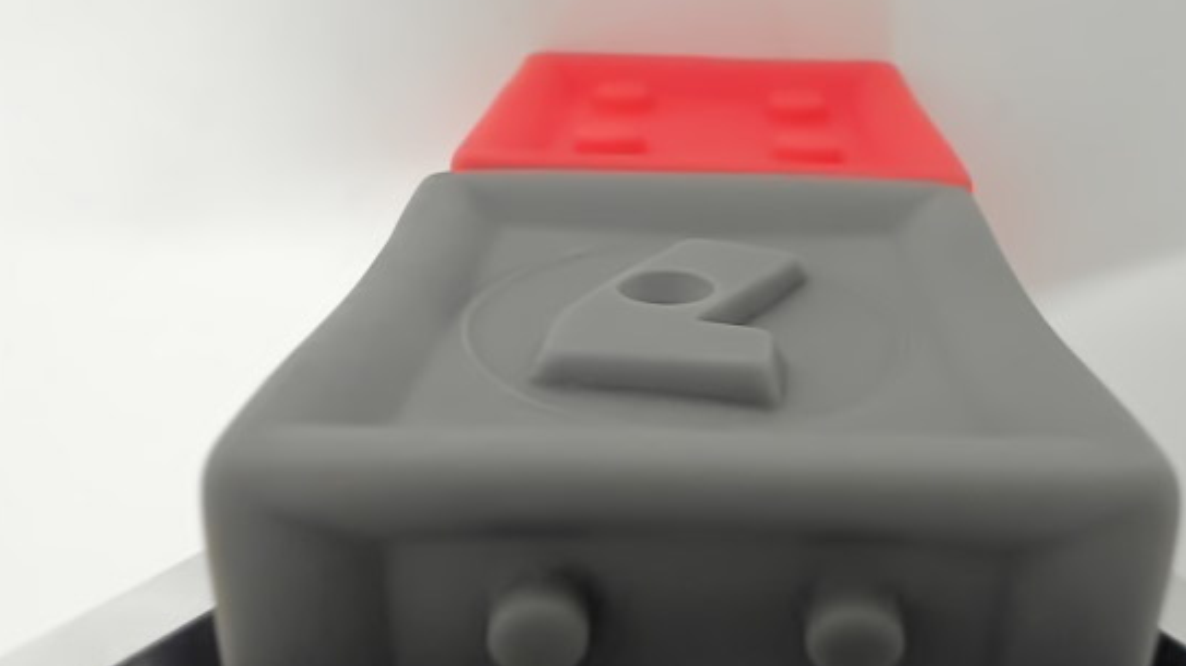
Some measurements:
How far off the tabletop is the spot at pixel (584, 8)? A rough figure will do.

It's 0.00 m up.

